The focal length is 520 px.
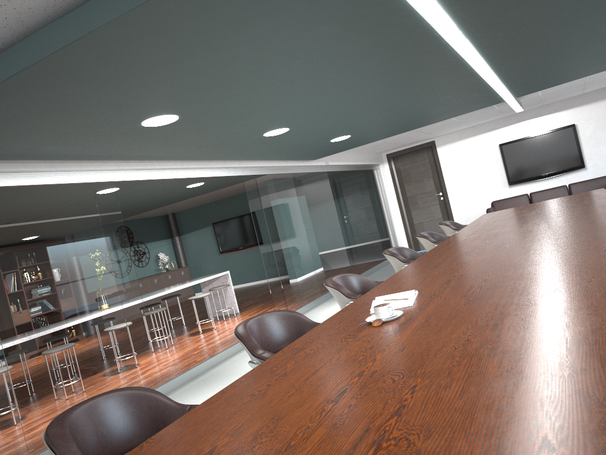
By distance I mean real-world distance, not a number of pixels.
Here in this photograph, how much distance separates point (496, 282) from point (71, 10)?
2.02 m

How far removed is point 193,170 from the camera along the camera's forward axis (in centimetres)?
545

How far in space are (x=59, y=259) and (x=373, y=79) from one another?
2651mm

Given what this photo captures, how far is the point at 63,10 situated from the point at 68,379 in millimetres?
2637

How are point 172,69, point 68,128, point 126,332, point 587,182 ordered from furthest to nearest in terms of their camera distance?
point 587,182 → point 126,332 → point 68,128 → point 172,69

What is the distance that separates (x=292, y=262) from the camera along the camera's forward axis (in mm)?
6914

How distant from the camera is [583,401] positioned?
94 cm

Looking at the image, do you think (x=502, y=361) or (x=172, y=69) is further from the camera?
(x=172, y=69)

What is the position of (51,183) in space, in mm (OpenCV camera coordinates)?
(-1884, -325, 3926)

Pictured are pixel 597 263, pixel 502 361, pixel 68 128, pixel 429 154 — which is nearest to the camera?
pixel 502 361

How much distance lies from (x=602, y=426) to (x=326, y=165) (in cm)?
775

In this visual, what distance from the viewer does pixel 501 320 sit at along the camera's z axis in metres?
1.59

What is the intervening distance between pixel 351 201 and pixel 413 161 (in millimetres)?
2336

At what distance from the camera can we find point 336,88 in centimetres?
380

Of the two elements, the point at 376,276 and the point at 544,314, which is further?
the point at 376,276

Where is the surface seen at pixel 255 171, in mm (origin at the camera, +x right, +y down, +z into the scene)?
(-587, -698, 6550)

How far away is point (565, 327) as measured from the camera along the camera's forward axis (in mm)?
1377

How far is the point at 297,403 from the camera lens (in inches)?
51.2

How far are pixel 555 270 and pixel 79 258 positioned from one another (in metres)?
3.34

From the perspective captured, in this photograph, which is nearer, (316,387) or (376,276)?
(316,387)

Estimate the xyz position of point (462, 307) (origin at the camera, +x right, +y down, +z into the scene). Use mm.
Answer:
(572, 288, 1883)

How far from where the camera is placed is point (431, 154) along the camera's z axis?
34.8ft

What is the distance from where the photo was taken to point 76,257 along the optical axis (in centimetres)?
401
